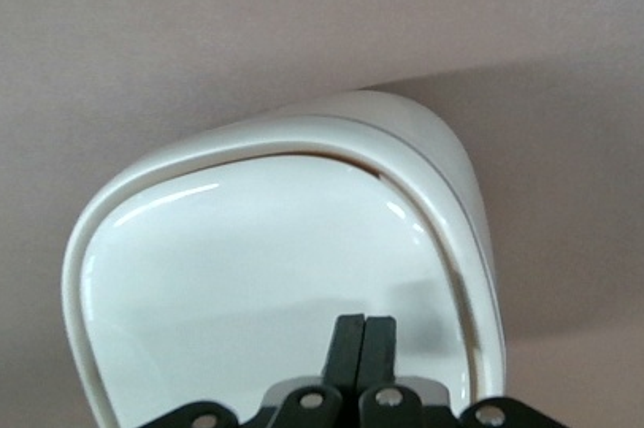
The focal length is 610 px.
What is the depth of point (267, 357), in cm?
17.3
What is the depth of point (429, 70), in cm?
28.7
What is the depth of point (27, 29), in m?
0.303
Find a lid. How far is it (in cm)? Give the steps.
Location: (221, 273)
Endpoints: (79, 300), (450, 276)
Size in the image = sqrt((450 - 79)^2 + (300 - 276)^2) = 372 px
True size ≈ 10.7 cm
Distance from the camera = focal length * true size / size in the image = 610 * 10.7 / 372 = 17.5 cm
